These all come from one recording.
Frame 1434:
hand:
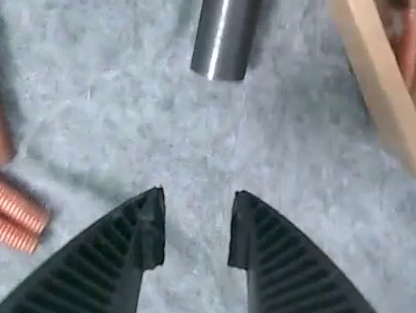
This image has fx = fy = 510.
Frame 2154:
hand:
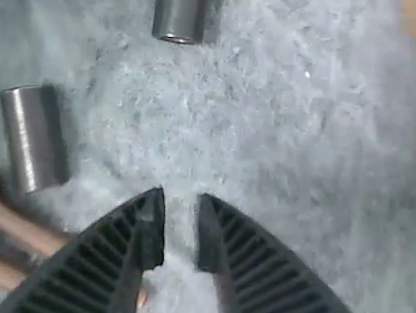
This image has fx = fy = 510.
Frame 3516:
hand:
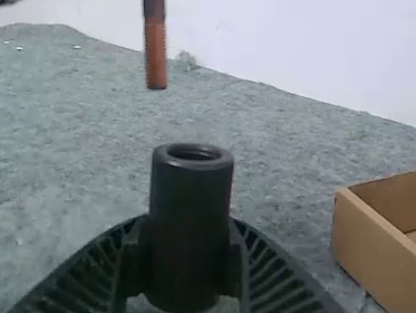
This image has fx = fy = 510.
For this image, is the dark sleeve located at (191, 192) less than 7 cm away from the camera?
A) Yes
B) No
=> B
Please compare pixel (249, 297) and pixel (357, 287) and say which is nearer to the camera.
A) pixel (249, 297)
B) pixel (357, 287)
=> A
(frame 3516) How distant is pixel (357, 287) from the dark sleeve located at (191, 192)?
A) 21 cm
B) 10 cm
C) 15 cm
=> C
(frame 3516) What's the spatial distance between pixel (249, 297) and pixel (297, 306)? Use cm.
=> 1 cm
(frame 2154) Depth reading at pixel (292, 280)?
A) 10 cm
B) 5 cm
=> A
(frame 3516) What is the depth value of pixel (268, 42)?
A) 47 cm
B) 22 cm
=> A
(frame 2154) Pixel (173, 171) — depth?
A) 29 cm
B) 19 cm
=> B
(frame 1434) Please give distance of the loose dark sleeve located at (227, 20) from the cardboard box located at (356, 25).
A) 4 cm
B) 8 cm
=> A
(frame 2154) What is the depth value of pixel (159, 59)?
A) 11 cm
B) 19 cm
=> B
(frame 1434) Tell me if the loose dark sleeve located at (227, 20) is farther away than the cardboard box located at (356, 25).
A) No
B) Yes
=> B
